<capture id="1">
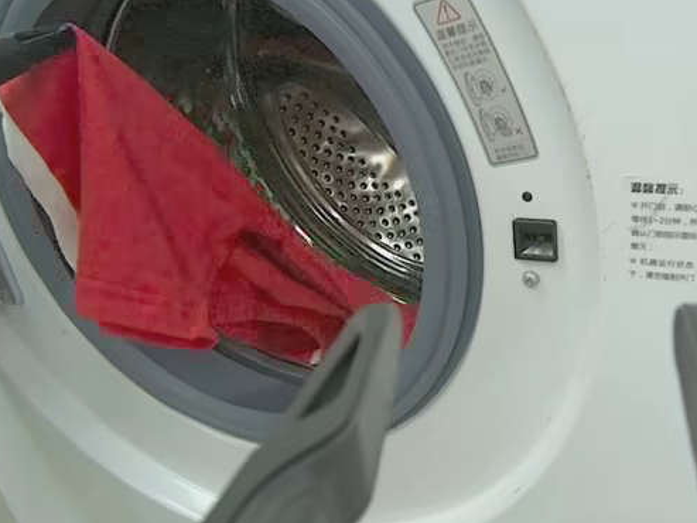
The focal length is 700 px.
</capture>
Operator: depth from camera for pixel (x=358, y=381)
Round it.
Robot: About 9 cm
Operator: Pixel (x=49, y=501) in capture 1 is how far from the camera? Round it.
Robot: About 67 cm
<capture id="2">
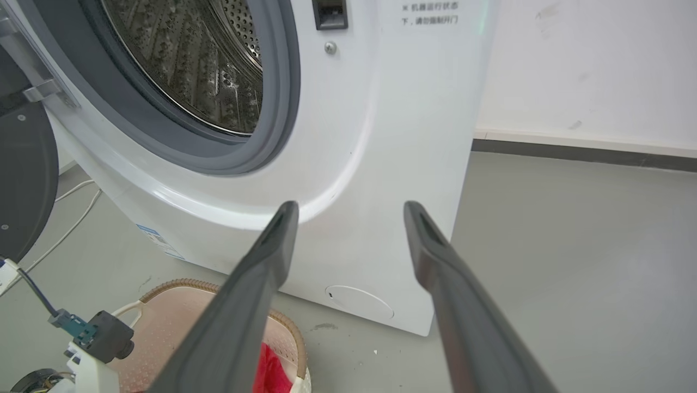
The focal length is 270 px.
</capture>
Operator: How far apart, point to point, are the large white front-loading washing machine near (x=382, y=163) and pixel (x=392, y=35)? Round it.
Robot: About 9 cm
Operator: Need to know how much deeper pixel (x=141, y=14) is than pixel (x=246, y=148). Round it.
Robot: About 19 cm
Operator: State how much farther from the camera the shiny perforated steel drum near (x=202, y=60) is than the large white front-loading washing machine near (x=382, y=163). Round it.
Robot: About 37 cm
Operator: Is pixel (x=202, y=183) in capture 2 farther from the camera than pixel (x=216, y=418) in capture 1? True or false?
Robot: False
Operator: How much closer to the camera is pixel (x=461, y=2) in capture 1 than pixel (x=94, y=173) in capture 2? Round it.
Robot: 14 cm
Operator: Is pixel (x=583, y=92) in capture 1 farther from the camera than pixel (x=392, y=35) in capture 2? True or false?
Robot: True
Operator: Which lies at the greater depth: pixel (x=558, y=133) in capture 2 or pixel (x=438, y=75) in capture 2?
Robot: Pixel (x=558, y=133) in capture 2
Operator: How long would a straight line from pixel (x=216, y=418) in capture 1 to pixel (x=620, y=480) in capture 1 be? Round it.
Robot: About 30 cm
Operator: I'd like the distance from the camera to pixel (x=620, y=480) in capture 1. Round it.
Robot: About 35 cm
